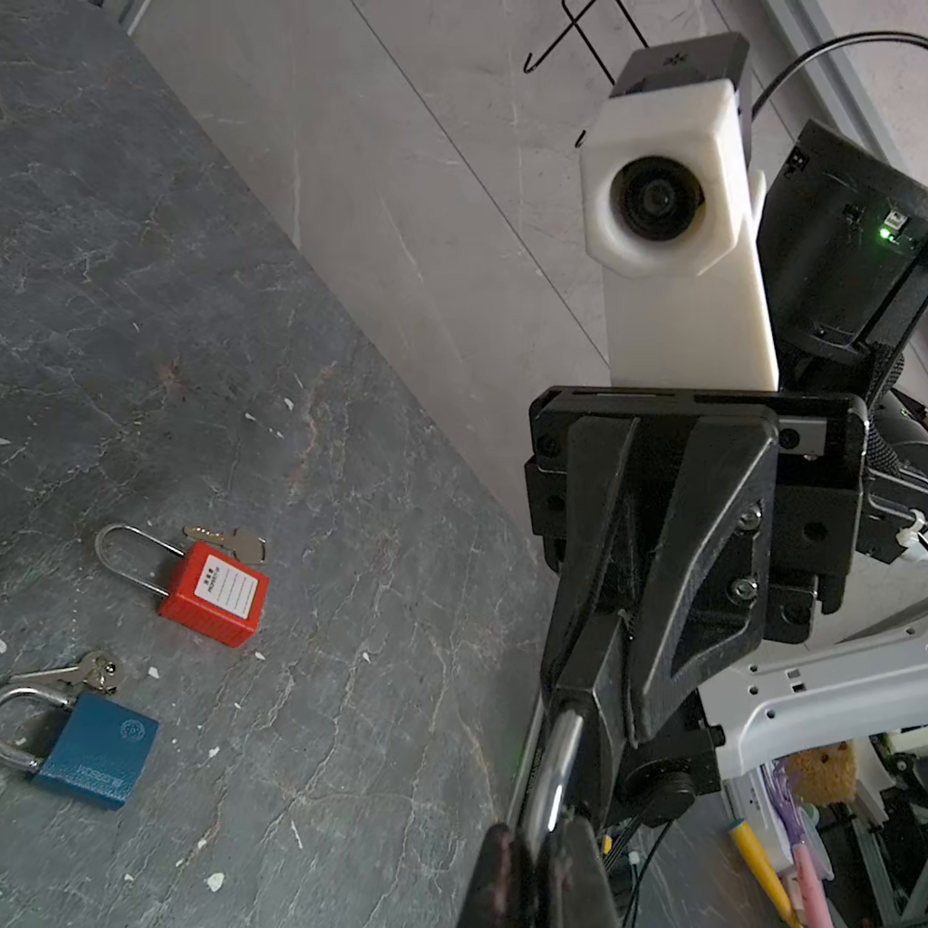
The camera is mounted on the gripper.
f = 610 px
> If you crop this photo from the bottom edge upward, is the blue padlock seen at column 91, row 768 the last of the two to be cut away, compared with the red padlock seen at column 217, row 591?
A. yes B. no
B
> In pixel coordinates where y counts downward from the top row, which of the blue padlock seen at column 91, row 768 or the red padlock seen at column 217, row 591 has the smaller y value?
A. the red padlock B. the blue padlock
A
